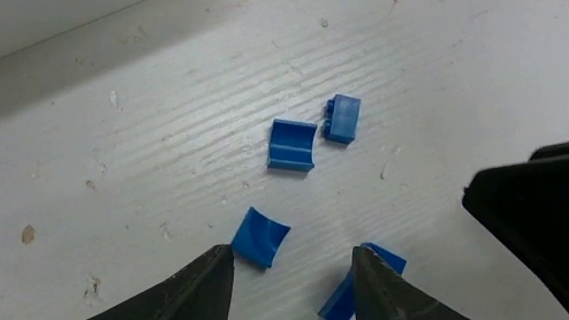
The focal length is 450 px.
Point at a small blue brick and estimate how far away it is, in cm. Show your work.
Pixel: (342, 108)
Opposite edges: (338, 141), (344, 96)
Size in pixels = sqrt((344 - 338)**2 + (141 - 96)**2) = 45 px
Physical size ~ 1.7 cm
Depth = focal length * physical size / size in pixels = 450 * 1.7 / 45 = 17.0 cm
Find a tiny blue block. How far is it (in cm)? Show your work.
Pixel: (258, 240)
Opposite edges: (248, 259), (269, 218)
Size in pixels = sqrt((269 - 248)**2 + (259 - 218)**2) = 46 px
Physical size ~ 1.6 cm
Depth = focal length * physical size / size in pixels = 450 * 1.6 / 46 = 15.7 cm
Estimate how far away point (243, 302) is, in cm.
15.7
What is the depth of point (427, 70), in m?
0.185
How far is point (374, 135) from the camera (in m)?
0.176
